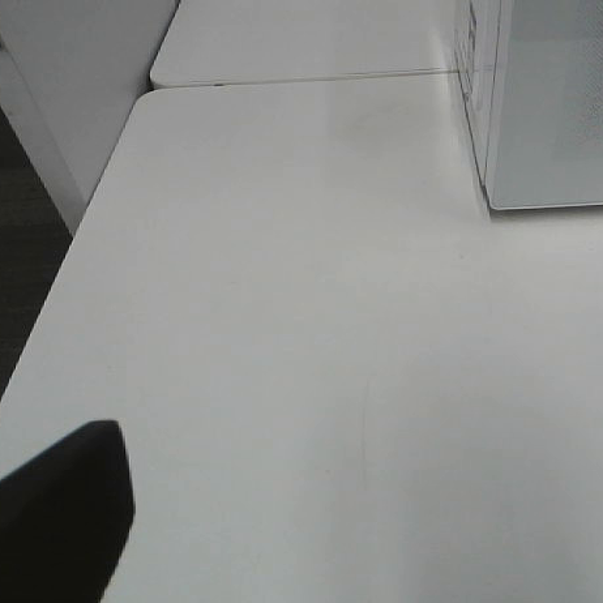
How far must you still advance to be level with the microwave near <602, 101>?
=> ~0.384 m
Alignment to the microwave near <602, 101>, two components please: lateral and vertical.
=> 0.171 m to the right, then 0.030 m up
